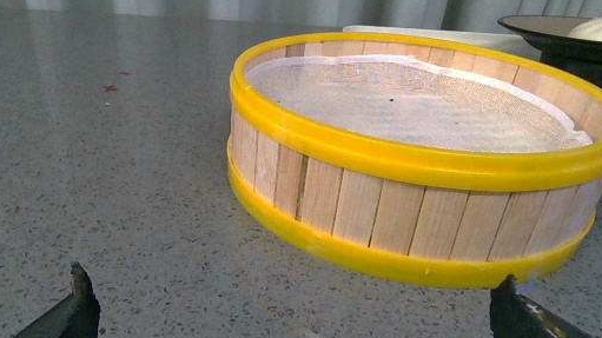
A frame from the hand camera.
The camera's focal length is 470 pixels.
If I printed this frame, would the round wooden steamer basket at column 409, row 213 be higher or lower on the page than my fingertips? The round wooden steamer basket at column 409, row 213 is higher in the frame.
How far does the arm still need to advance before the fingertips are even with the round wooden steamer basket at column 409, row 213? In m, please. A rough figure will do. Approx. 0.10 m.
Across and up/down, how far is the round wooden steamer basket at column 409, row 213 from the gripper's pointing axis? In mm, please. You'd move 61 mm to the right and 36 mm down.
